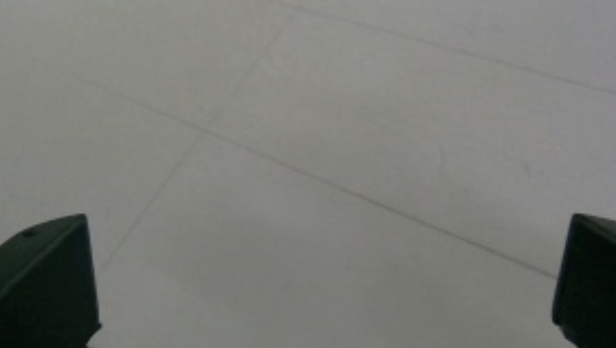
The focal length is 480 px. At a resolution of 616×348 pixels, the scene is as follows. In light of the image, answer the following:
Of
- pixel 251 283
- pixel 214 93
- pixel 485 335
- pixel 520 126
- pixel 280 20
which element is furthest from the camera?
pixel 280 20

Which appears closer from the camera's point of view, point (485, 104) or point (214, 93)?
point (485, 104)

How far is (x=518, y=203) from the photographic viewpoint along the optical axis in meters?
0.197

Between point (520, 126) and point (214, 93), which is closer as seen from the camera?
point (520, 126)

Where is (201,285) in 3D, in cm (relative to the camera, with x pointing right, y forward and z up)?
(-4.4, 19.4, -4.6)

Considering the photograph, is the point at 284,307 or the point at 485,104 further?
the point at 485,104

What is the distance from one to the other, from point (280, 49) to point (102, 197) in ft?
0.390

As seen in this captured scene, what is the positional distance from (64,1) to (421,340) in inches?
11.64

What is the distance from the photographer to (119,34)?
28.3 cm

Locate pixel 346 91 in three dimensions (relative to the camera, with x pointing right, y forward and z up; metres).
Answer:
(0.018, 0.238, 0.040)

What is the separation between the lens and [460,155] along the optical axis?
0.693 feet

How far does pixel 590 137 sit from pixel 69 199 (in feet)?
0.776

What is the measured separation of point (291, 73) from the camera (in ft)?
0.816

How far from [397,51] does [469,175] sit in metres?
0.078

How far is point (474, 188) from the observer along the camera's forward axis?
202 mm

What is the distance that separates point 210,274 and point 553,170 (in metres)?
0.148

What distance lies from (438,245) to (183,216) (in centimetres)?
11.0

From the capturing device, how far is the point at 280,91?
9.57 inches

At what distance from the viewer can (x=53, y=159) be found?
0.784 feet

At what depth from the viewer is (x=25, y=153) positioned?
24.4 cm

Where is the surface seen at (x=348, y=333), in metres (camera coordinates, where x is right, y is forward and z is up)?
(0.015, 0.177, -0.060)

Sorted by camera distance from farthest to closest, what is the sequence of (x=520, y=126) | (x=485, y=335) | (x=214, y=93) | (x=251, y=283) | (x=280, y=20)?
(x=280, y=20), (x=214, y=93), (x=520, y=126), (x=251, y=283), (x=485, y=335)

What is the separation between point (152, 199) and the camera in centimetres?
21.9
